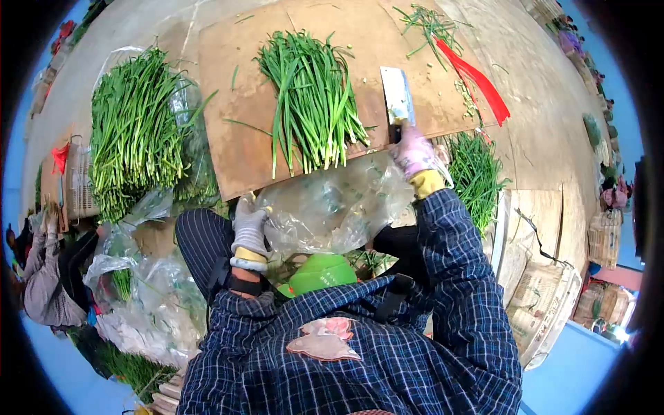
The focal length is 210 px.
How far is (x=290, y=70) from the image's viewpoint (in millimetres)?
405

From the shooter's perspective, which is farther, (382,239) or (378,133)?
(382,239)

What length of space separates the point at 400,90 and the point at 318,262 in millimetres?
516

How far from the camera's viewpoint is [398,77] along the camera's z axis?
452 mm

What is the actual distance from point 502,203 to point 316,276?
1087 mm

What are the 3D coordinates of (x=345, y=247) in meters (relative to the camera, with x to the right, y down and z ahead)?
(0.048, 0.092, 0.516)

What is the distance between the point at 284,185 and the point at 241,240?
0.299 m

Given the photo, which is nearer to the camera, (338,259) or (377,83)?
(377,83)

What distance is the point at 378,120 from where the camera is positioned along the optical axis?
45.6cm

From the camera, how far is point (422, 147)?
1.205 feet

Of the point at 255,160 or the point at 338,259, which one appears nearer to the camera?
the point at 255,160

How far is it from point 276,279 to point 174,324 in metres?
0.659

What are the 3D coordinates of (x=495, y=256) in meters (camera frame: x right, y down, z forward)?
(0.965, 0.266, 0.900)

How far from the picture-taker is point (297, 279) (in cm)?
58.3

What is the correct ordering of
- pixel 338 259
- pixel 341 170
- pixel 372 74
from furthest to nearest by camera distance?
pixel 341 170
pixel 338 259
pixel 372 74

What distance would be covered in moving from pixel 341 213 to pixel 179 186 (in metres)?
0.528

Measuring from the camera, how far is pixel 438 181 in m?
0.352

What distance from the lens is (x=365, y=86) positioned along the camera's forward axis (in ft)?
1.476

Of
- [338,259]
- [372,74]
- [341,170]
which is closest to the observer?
[372,74]

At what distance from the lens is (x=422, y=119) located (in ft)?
1.511

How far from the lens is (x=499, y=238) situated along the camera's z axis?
904 mm

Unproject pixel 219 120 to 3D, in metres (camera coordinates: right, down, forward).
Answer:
(-0.263, -0.220, 0.441)

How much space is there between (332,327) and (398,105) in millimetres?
486
